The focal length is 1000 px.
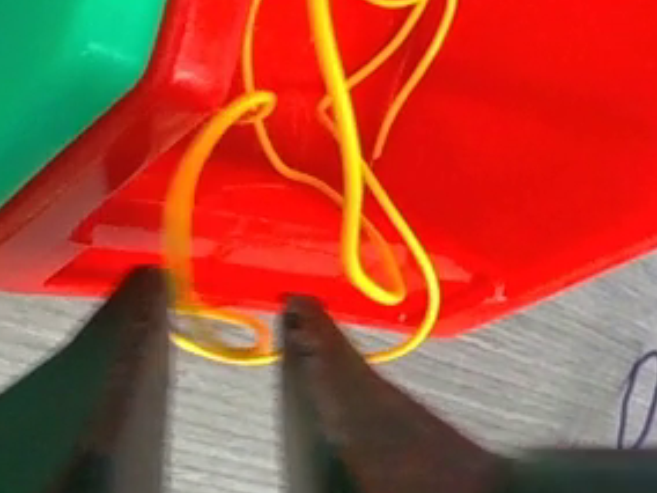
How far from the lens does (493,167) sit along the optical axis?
8.27 inches

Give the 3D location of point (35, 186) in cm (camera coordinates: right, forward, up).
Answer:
(-3.8, 12.5, 0.8)

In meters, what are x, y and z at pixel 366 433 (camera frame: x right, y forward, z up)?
(0.003, 0.090, -0.016)

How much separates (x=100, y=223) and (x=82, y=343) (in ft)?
0.10

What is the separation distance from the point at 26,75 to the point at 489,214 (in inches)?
4.83

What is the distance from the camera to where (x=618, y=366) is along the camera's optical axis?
335 millimetres

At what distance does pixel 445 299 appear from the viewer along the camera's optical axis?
20.5 cm

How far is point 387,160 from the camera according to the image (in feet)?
0.75

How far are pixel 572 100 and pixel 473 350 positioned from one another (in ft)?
0.34

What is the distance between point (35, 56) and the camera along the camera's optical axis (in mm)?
105

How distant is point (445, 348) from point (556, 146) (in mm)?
91

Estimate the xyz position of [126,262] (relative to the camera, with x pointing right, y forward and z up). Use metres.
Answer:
(-0.032, 0.154, -0.002)

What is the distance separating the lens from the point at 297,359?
111 mm

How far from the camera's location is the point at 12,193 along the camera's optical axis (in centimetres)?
12.6

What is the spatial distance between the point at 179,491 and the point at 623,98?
0.426 feet

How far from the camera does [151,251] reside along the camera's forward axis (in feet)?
0.51

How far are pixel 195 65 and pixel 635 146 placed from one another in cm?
10.7

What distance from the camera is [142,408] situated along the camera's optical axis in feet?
0.32
